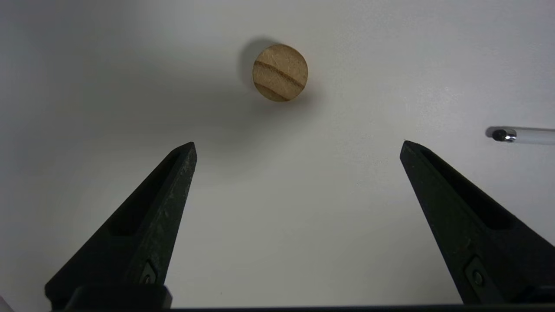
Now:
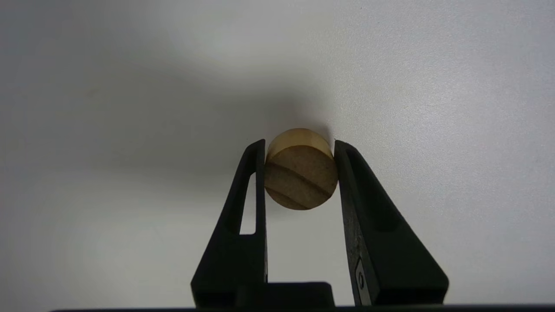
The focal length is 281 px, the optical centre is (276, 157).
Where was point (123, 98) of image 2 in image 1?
[139, 36]
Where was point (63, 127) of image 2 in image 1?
[96, 63]
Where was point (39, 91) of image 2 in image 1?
[80, 35]
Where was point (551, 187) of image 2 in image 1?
[464, 93]
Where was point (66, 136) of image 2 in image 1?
[98, 70]
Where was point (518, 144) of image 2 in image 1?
[431, 56]
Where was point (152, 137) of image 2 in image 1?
[160, 67]
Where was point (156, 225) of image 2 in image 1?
[163, 144]
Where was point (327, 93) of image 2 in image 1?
[284, 23]
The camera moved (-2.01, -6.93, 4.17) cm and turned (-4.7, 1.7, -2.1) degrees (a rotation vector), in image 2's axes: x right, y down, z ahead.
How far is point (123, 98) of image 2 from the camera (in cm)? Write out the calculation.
In image 1: (139, 36)
Lens distortion: small
Without the rotation = (139, 36) rotated by (4.7, -1.7, 2.1) degrees = (128, 0)
Shift in y = 0 - 98 = -98 px
Pixels from centre = 0 - 157 = -157 px
Depth = (focal length · move down - pixels from centre · move ahead) / shift = (281 · (-6.93) - (-157) · 4.17) / (-98) = (-1947.33 - (-654.69)) / (-98) = -1292.64 / (-98) = 13.2 cm
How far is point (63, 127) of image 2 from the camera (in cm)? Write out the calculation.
In image 1: (96, 63)
Lens distortion: small
Without the rotation = (96, 63) rotated by (4.7, -1.7, 2.1) degrees = (82, 27)
Shift in y = 27 - 127 = -100 px
Pixels from centre = 27 - 157 = -130 px
Depth = (focal length · move down - pixels from centre · move ahead) / shift = (281 · (-6.93) - (-130) · 4.17) / (-100) = (-1947.33 - (-542.1)) / (-100) = -1405.23 / (-100) = 14.1 cm
